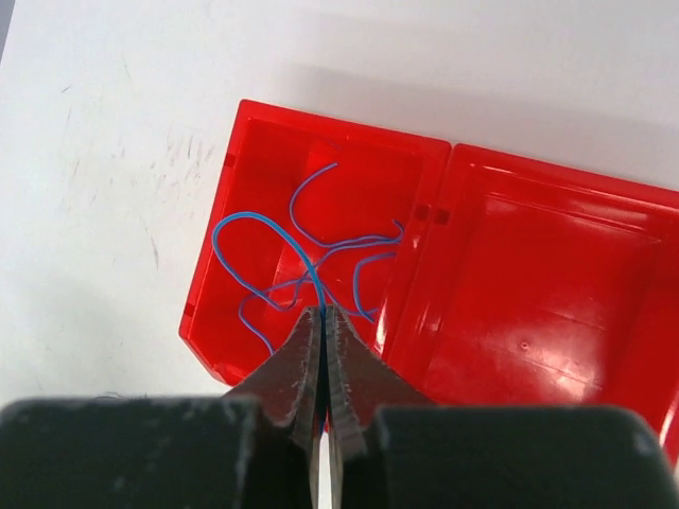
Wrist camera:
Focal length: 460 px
Question: Say the depth of pixel (328, 230).
Answer: 31.2 cm or so.

Question: Say the depth of pixel (68, 90).
Answer: 41.1 cm or so.

Question: Say the depth of pixel (515, 182).
Answer: 22.0 cm or so.

